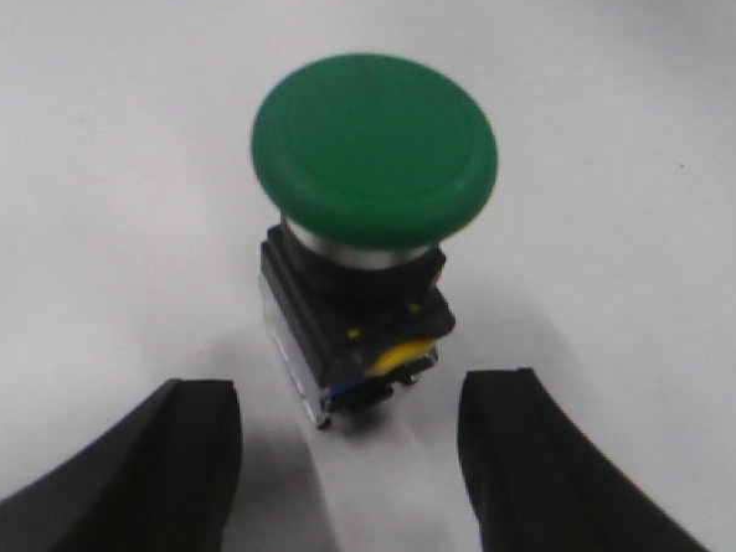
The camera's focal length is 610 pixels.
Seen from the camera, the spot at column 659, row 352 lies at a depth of 16.6 centimetres.
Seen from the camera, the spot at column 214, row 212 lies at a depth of 17.3 centimetres.
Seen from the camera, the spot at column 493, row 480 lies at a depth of 9.0 centimetres.
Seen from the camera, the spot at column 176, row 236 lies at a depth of 16.8 centimetres.
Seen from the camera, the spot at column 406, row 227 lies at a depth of 8.7 centimetres.
